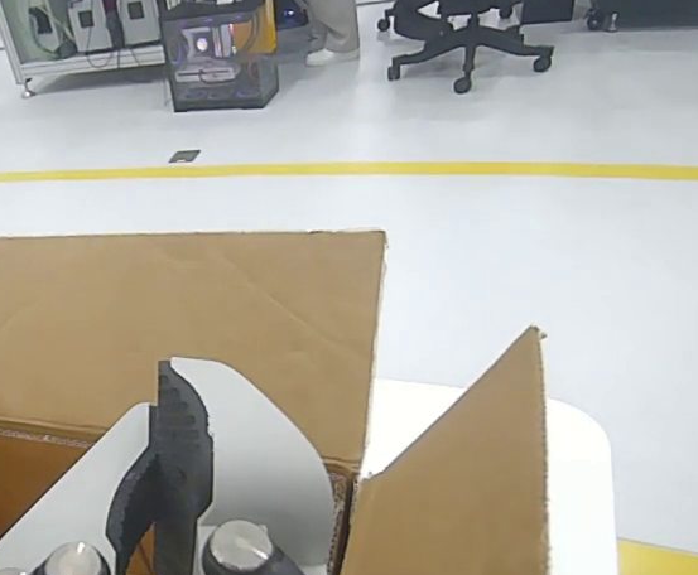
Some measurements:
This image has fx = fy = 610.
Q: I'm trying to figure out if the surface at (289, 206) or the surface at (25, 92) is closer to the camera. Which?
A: surface at (289, 206)
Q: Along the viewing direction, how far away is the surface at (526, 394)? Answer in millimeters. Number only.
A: 212
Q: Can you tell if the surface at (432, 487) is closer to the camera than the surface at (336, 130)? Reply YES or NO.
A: YES.
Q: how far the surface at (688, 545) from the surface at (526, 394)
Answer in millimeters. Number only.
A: 1122
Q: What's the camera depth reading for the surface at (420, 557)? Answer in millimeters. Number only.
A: 207
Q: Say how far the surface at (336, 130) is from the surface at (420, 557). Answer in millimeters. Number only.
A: 2533
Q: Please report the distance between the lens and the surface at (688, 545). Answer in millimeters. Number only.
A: 1123
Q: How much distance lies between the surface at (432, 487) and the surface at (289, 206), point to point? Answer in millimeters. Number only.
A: 1975
